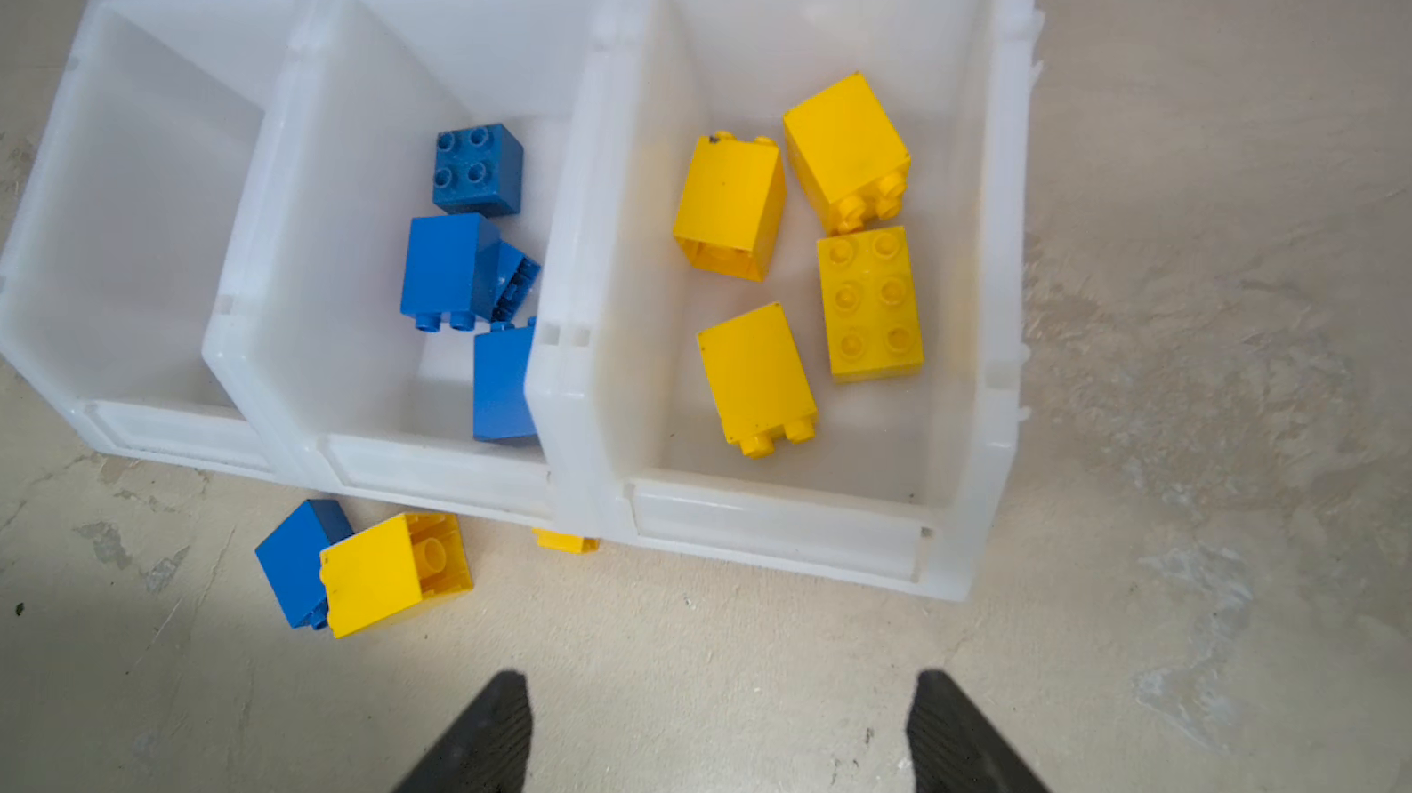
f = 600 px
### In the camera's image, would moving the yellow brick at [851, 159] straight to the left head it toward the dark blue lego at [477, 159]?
yes

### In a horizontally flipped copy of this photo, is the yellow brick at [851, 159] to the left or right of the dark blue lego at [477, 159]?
left

